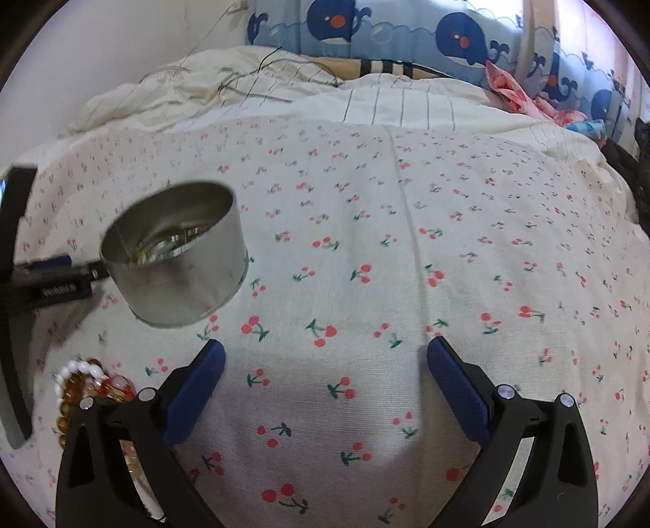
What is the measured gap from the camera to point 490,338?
0.343ft

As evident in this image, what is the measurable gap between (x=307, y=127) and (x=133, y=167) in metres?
0.29

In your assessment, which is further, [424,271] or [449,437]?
[424,271]

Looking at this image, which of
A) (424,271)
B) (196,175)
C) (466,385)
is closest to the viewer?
(466,385)

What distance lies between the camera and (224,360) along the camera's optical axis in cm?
10.7

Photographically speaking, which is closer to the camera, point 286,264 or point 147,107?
point 286,264

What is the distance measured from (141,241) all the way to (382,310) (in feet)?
0.60

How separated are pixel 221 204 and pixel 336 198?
0.10m

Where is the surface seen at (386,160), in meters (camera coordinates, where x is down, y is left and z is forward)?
(-0.123, -0.067, 0.252)

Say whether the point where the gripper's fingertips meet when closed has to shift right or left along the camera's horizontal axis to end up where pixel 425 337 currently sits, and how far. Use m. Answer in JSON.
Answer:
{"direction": "right", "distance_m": 0.048}

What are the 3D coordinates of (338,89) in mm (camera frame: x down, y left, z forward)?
(-498, -32, 548)

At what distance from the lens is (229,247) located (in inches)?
5.16

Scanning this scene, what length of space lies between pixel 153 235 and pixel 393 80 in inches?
31.40

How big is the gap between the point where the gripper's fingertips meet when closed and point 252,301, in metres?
0.05

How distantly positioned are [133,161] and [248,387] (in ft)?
1.60

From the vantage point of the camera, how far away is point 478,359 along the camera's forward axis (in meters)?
0.10

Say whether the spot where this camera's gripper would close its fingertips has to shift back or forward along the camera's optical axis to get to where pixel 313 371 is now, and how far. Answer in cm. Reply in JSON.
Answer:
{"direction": "back", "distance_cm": 2.4}

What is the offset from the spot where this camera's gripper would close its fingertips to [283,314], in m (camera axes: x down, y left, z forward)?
(-0.014, 0.024, 0.001)

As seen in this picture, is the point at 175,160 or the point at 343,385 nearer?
the point at 343,385

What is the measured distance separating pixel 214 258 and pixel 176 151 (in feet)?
1.10

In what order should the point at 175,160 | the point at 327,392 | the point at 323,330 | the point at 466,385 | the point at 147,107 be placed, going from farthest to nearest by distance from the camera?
the point at 147,107, the point at 175,160, the point at 323,330, the point at 327,392, the point at 466,385

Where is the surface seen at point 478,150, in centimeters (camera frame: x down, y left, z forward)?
(-17.6, -22.1, 28.1)

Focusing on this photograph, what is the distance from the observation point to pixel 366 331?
118 mm

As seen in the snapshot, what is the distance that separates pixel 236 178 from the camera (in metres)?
0.24

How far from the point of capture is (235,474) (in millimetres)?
73

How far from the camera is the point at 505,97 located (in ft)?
1.60

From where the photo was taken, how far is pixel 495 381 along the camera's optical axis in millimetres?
88
